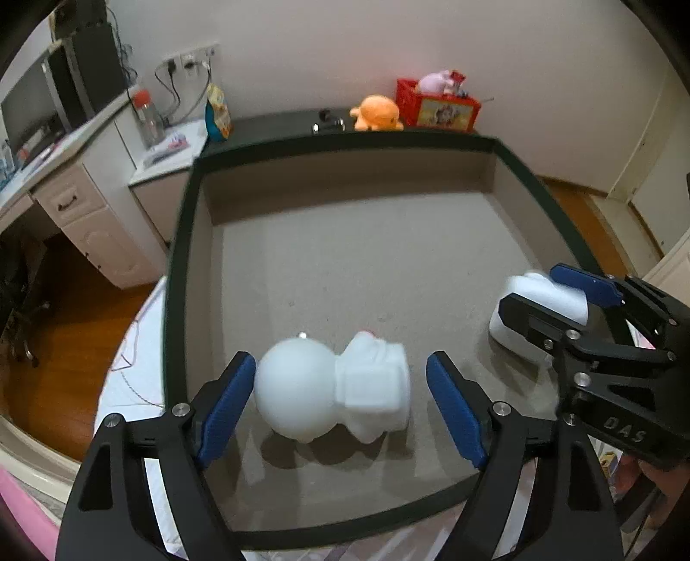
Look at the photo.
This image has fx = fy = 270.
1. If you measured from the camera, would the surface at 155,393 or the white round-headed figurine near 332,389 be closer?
The white round-headed figurine near 332,389
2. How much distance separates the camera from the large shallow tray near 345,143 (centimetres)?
18.8cm
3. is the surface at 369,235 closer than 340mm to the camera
Yes
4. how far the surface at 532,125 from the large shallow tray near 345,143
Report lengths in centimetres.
174.9cm
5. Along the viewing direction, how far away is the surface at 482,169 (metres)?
0.224m
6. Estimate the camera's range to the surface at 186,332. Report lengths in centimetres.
12.1cm
